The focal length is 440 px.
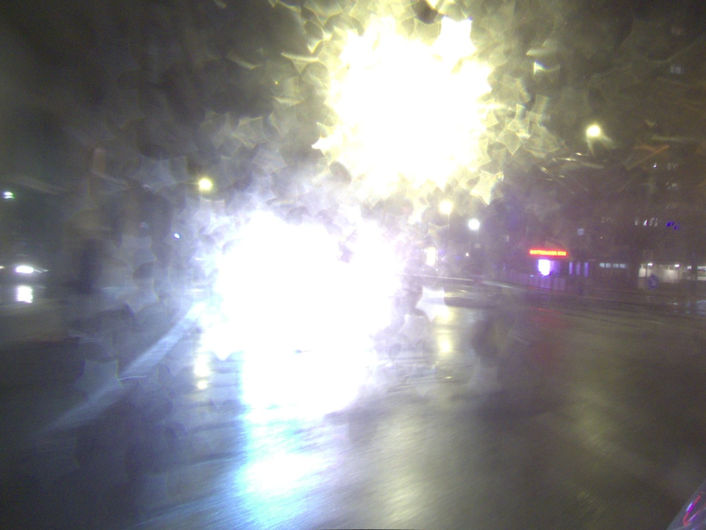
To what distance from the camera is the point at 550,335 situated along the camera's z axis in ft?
29.5

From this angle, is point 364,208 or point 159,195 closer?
point 159,195

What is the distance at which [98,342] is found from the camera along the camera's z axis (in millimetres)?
7431

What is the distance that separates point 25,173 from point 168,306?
574cm

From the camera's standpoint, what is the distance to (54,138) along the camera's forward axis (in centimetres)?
864

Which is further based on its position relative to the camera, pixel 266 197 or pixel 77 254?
pixel 266 197

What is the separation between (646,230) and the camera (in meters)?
52.5

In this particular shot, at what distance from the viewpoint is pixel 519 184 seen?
198 feet

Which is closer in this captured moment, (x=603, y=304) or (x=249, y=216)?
(x=603, y=304)

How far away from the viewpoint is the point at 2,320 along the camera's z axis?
6.69 meters

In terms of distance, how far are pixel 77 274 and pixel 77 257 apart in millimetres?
285

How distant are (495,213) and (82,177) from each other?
6356 cm

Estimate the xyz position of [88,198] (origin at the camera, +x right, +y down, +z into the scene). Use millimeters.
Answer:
(-5722, -1385, 9738)

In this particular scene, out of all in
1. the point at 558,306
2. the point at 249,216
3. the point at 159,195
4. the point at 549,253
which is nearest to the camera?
the point at 558,306

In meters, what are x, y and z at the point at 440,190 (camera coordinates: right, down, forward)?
(12.25, -9.96, 60.20)

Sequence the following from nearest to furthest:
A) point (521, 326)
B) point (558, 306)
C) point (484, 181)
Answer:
1. point (521, 326)
2. point (558, 306)
3. point (484, 181)

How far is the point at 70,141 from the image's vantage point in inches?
347

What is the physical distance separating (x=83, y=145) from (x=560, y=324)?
11.5 meters

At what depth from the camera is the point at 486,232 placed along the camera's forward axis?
6881 cm

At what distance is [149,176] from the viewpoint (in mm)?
16526

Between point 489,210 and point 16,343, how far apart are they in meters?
67.5

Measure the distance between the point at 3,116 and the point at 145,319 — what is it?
15.9 ft

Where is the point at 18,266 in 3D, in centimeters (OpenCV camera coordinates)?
(-660, 3, 895)
